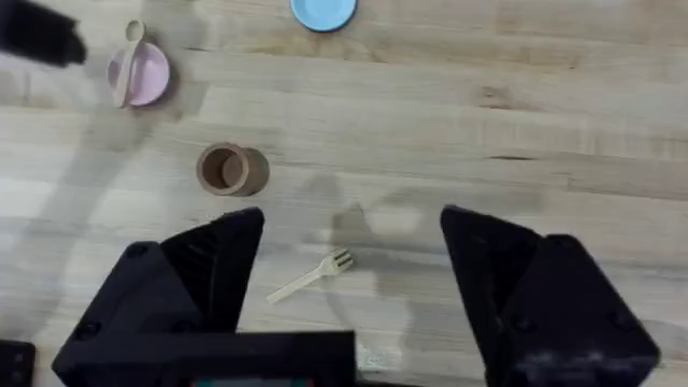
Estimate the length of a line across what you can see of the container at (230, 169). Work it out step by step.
Actual size ≈ 8.1 cm
Opposite edges: (196, 169), (269, 169)
Size in the image = 269 − 196 = 73 px
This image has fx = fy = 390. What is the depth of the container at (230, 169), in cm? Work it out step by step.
Depth = focal length × actual size / size in the image = 390 × 8.1 / 73 = 43.3 cm
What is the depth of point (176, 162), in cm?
48.3
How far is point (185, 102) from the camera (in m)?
0.487
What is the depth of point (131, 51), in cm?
47.7
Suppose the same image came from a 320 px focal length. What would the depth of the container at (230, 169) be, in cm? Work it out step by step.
Depth = focal length × actual size / size in the image = 320 × 8.1 / 73 = 35.5 cm
